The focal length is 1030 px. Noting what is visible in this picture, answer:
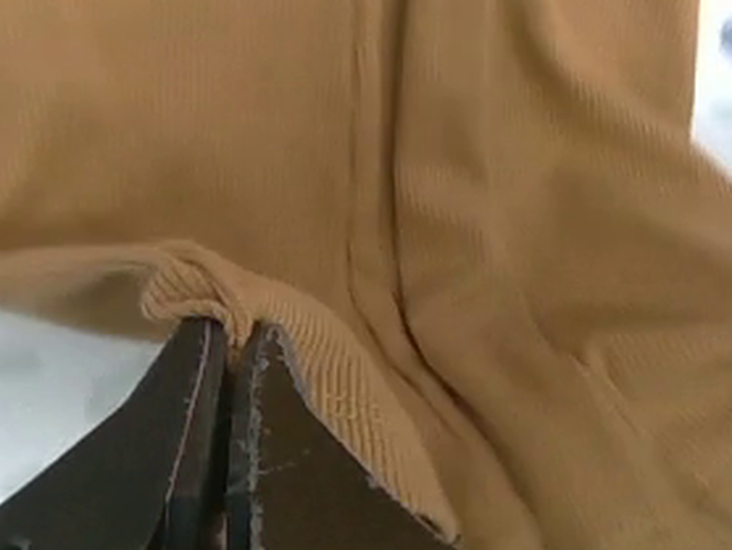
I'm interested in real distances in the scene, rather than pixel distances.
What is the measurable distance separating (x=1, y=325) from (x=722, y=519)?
0.149 meters

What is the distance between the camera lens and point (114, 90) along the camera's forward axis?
0.647 ft

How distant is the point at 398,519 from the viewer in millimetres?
82

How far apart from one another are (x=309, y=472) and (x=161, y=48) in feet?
0.425

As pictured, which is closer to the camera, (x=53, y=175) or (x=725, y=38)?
(x=53, y=175)

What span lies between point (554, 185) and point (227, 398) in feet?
0.473

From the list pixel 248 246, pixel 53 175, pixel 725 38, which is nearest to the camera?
pixel 53 175

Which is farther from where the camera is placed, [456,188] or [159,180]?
[456,188]

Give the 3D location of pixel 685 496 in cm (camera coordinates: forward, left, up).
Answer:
(20.8, -6.1, -4.2)

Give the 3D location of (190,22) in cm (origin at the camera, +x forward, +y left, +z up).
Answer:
(20.1, 3.5, 5.1)

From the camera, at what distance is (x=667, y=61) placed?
251mm

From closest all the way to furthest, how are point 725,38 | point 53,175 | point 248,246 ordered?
1. point 53,175
2. point 248,246
3. point 725,38

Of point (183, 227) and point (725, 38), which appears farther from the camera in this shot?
point (725, 38)

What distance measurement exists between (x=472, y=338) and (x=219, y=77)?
0.270 ft

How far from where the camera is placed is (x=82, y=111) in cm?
19.5

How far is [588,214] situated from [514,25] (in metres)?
0.047

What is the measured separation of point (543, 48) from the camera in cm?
23.0

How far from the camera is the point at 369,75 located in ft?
0.715

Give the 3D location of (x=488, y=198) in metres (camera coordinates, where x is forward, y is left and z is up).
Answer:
(0.235, -0.027, 0.018)

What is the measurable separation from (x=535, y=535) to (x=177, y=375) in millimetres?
130

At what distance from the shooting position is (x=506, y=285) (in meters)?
0.238

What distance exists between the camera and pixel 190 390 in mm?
113

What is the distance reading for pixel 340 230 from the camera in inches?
9.03
